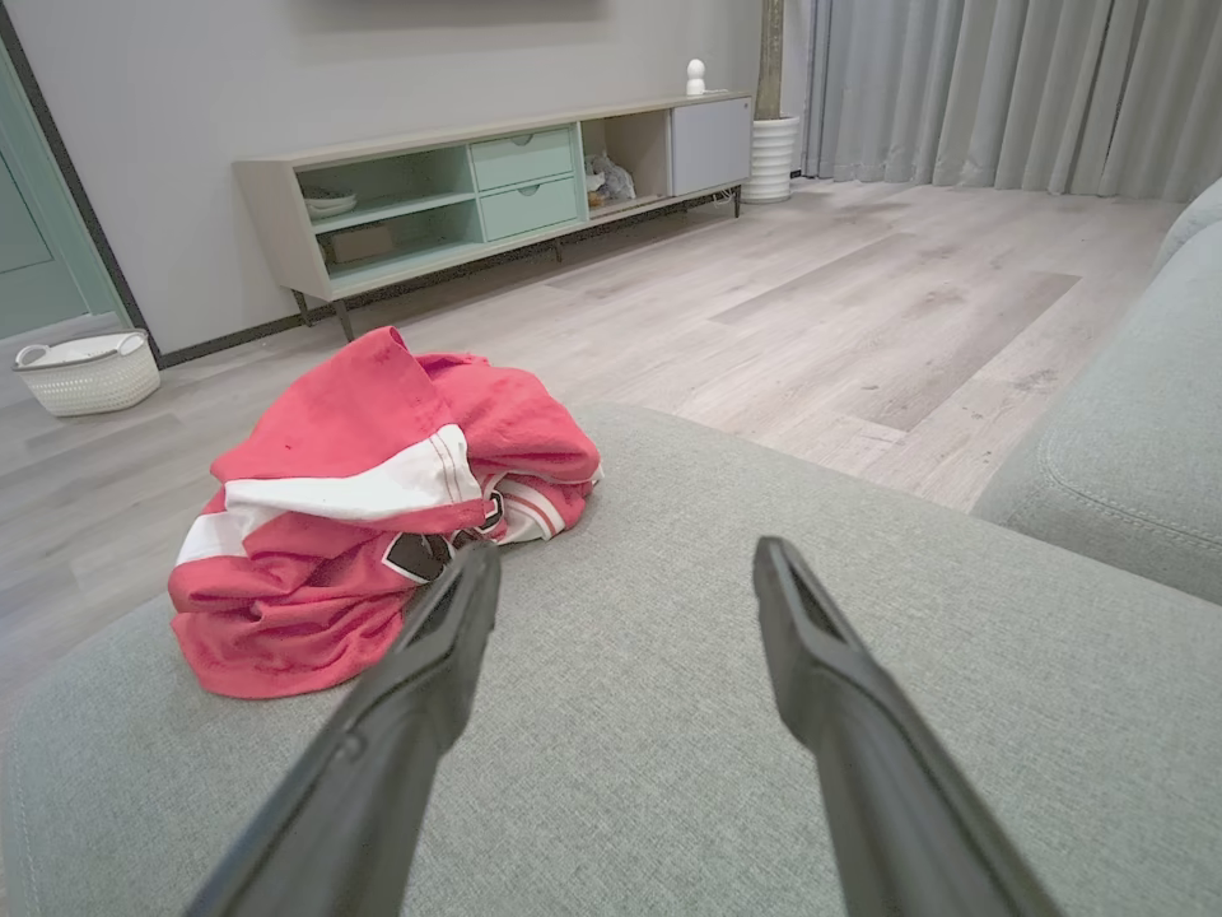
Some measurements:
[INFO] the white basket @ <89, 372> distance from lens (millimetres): 1579
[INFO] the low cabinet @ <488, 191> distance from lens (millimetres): 2014
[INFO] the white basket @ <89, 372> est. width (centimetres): 21.1
